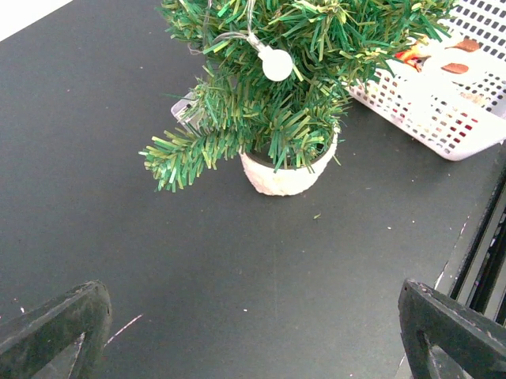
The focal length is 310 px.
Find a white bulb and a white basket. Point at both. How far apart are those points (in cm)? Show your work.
White bulb: pixel (278, 63), depth ≈ 15.9 cm
White basket: pixel (457, 128), depth ≈ 30.9 cm
Difference in the image plane ≈ 19.2 cm
Depth difference = 30.9 - 15.9 = 15.0 cm
Total distance = √(difference in the image plane² + depth difference²) = √(19.2² + 15.0²) = 24.4 cm
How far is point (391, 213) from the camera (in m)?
0.336
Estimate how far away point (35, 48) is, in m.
0.484
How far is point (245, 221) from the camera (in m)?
0.335
